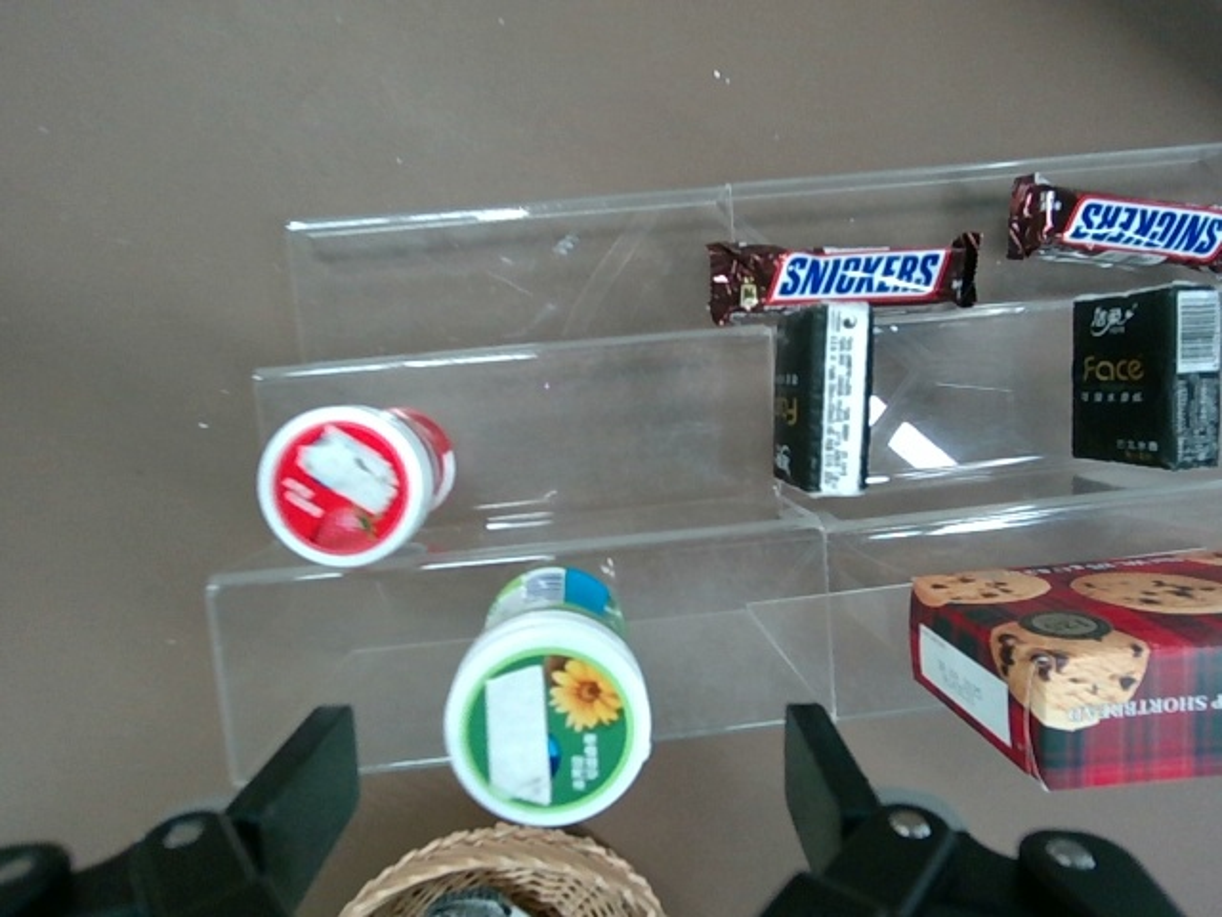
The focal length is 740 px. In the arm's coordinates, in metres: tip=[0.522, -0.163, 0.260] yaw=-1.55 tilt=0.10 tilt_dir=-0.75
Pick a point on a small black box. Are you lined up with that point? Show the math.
Small black box: at (1148, 377)
Going straight down, the gripper lands at: (573, 654)
Error right in the image ≈ 0.235 m
Error up in the image ≈ 0.074 m
Image right, in the arm's axes = (cos(yaw), sin(yaw)) = (cos(-1.55), sin(-1.55)) = (0.021, -1.000)
Image up, in the arm's axes = (-sin(yaw), cos(yaw)) = (1.000, 0.021)
Move = error right · image right + error up · image up = 0.235 · (0.021, -1.000) + 0.074 · (1.000, 0.021) = (0.079, -0.233) m
New position = tip + move = (0.522, -0.163) + (0.079, -0.233) = (0.601, -0.396) m
Length of the move = √(0.079² + (-0.233)²) = 0.246 m
Lined up (within 0.02 m)? 0.246 ≥ 0.02, so no
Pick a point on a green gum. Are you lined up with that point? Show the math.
Green gum: at (547, 711)
Going straight down, the gripper lands at: (573, 654)
Error right in the image ≈ -0.007 m
Error up in the image ≈ -0.015 m
Image right, in the arm's axes = (cos(yaw), sin(yaw)) = (cos(-1.55), sin(-1.55)) = (0.021, -1.000)
Image up, in the arm's axes = (-sin(yaw), cos(yaw)) = (1.000, 0.021)
Move = error right · image right + error up · image up = -0.007 · (0.021, -1.000) + (-0.015) · (1.000, 0.021) = (-0.015, 0.007) m
New position = tip + move = (0.522, -0.163) + (-0.015, 0.007) = (0.507, -0.156) m
Length of the move = √((-0.015)² + 0.007²) = 0.017 m
Lined up (within 0.02 m)? 0.017 < 0.02, so yes
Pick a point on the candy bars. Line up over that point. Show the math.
Candy bars: at (841, 277)
Going straight down, the gripper lands at: (573, 654)
Error right in the image ≈ 0.139 m
Error up in the image ≈ 0.131 m
Image right, in the arm's axes = (cos(yaw), sin(yaw)) = (cos(-1.55), sin(-1.55)) = (0.021, -1.000)
Image up, in the arm's axes = (-sin(yaw), cos(yaw)) = (1.000, 0.021)
Move = error right · image right + error up · image up = 0.139 · (0.021, -1.000) + 0.131 · (1.000, 0.021) = (0.134, -0.136) m
New position = tip + move = (0.522, -0.163) + (0.134, -0.136) = (0.656, -0.299) m
Length of the move = √(0.134² + (-0.136)²) = 0.191 m
Lined up to begin with (within 0.02 m)? 0.191 ≥ 0.02, so no
